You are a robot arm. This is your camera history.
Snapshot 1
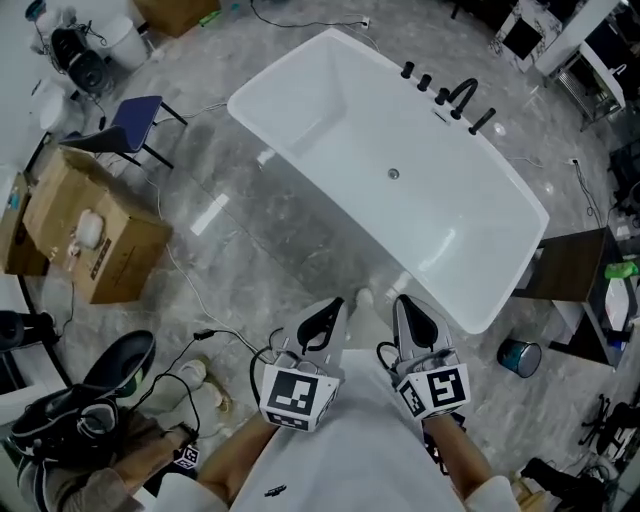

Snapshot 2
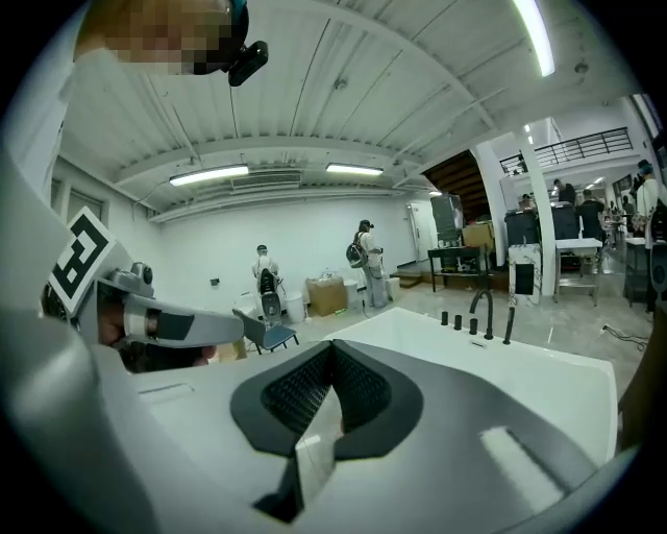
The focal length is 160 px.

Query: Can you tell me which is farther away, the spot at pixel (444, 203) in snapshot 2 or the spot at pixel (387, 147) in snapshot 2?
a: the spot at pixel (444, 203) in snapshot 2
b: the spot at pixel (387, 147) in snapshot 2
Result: a
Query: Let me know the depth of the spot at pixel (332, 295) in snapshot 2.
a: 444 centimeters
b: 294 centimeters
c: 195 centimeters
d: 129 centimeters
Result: b
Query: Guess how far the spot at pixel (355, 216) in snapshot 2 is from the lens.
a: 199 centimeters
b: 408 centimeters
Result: b
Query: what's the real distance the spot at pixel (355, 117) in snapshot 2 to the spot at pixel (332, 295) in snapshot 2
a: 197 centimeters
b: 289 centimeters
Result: b
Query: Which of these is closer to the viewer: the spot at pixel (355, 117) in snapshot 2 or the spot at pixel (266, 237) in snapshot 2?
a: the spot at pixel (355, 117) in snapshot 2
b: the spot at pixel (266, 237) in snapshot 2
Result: a
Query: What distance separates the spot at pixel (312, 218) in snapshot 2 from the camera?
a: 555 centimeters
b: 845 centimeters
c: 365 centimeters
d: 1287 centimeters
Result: c
